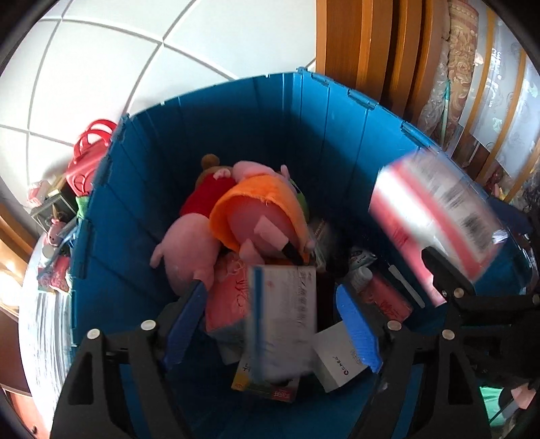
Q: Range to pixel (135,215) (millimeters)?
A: 239 mm
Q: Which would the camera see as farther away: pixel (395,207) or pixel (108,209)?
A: Pixel (108,209)
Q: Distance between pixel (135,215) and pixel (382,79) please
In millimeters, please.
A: 725 mm
